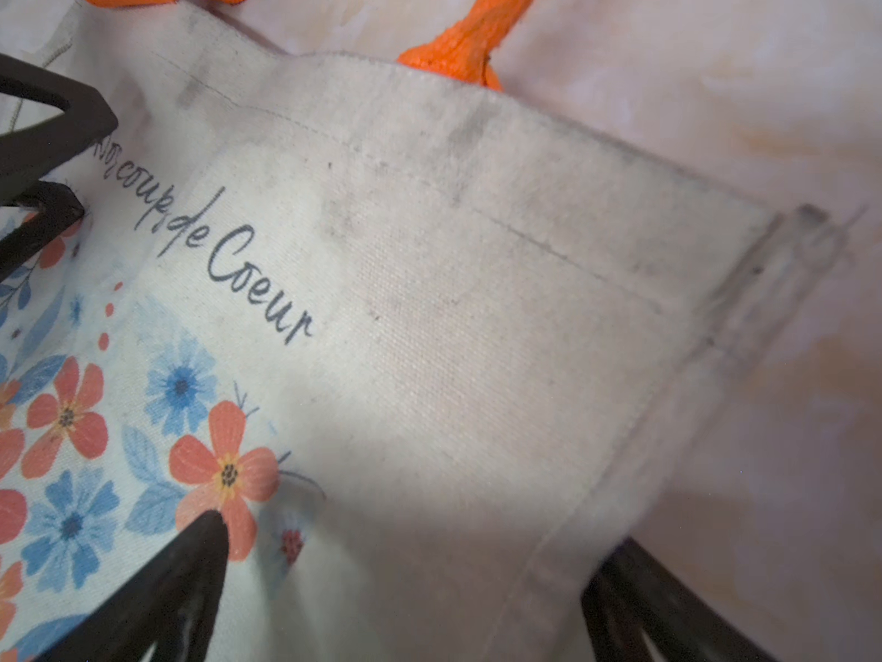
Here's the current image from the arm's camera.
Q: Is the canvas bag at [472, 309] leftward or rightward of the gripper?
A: To grasp the canvas bag at [472, 309], the jaws have to slide right.
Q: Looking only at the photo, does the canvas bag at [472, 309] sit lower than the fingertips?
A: No.
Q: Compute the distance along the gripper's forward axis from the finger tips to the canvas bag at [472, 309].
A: To be level with the canvas bag at [472, 309], the gripper must still advance 1.9 centimeters.
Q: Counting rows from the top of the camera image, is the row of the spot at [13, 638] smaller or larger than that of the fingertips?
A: The row number is larger for the spot at [13, 638].
